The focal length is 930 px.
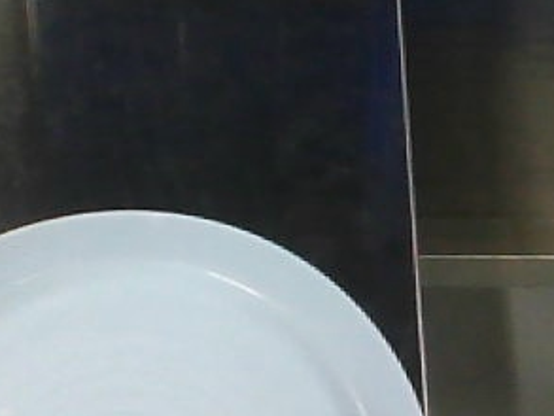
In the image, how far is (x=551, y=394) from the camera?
1.171 m

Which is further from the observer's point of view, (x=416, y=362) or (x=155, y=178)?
(x=155, y=178)

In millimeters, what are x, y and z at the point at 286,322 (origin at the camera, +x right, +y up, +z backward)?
(3, -37, -300)

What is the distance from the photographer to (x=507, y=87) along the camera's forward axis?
0.908 m

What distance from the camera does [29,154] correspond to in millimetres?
345

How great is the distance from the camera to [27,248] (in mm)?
304

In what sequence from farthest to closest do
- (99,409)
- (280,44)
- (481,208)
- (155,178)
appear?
(481,208) → (280,44) → (155,178) → (99,409)

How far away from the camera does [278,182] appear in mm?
338

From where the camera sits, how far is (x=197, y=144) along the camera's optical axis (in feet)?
1.140

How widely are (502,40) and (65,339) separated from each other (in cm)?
73.7

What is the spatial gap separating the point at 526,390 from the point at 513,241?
450mm

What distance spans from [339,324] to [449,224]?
1.735 feet

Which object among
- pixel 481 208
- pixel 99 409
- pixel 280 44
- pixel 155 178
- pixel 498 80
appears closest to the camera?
pixel 99 409

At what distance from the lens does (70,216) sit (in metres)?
0.306

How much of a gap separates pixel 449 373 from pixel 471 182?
42.5 centimetres

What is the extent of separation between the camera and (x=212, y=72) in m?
0.365

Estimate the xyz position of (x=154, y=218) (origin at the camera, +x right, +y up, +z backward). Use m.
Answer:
(-0.040, -0.004, -0.307)

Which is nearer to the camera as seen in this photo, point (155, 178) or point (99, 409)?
point (99, 409)

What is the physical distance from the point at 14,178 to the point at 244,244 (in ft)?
0.306

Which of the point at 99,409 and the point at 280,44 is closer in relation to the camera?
the point at 99,409

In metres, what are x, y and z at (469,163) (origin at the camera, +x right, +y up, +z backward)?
(0.177, 0.041, -0.856)

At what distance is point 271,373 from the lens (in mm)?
295

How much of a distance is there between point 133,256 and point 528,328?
99.9 centimetres
